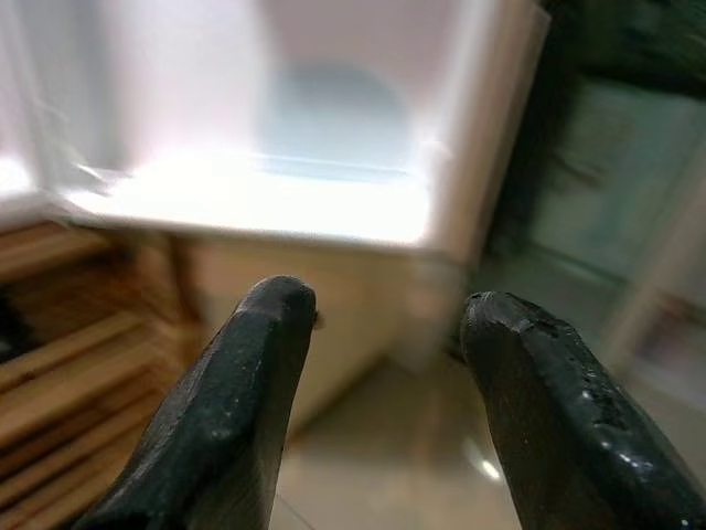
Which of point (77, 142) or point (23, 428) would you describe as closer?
point (77, 142)

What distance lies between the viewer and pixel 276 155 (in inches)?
14.62

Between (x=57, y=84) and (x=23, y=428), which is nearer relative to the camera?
(x=57, y=84)

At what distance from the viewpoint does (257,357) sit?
6.4cm

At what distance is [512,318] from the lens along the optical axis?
78mm

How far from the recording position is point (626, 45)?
2.687 ft

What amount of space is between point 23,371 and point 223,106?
41.7cm

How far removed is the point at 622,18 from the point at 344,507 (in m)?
1.039

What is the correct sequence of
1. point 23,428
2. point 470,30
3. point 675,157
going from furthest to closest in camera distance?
1. point 675,157
2. point 23,428
3. point 470,30

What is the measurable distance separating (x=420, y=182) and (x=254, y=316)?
31.4cm

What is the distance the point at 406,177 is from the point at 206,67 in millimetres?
177

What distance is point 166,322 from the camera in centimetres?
60.8

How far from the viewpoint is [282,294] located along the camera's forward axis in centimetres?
8.4

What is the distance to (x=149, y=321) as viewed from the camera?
1.993 ft

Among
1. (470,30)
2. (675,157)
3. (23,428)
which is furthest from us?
(675,157)

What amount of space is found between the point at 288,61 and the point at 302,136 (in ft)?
0.187

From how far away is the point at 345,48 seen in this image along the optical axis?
1.087 ft

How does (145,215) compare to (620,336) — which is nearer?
(145,215)

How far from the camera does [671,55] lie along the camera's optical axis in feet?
2.637

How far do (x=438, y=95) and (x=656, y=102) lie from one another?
2.312 feet

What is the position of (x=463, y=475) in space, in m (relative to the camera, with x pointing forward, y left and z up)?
(0.902, -0.223, -0.436)

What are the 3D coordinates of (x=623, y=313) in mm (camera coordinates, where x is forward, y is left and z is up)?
(902, -548, -108)

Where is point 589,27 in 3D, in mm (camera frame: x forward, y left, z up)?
(822, -436, 430)
